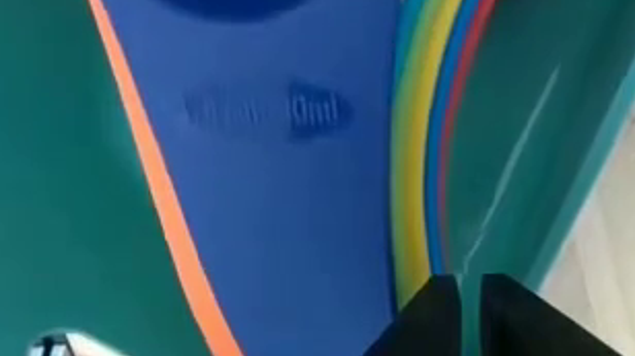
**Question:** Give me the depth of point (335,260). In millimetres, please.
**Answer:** Its depth is about 102 mm.

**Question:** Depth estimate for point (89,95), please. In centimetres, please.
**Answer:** Its depth is about 18.8 cm.

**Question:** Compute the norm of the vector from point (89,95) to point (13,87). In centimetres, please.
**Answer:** 2.0 cm

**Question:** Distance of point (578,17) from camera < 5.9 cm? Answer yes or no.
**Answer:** no

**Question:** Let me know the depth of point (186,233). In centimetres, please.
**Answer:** Point (186,233) sits about 10.7 cm away.

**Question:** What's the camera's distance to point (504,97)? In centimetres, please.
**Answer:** 14.6 cm, roughly.

